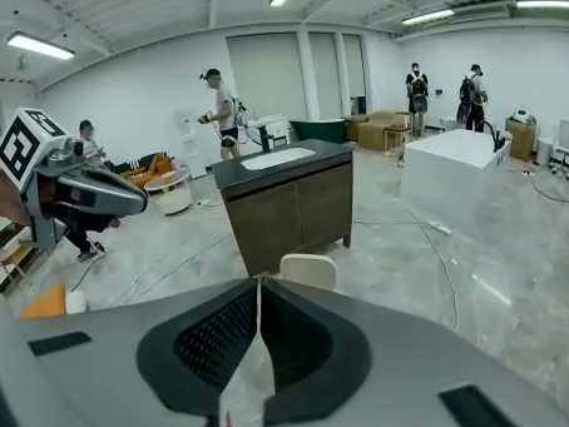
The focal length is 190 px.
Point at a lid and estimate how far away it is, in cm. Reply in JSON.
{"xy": [308, 272], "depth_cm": 57.6}
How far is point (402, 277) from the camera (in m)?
0.97
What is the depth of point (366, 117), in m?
3.72
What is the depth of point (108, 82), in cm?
281.3
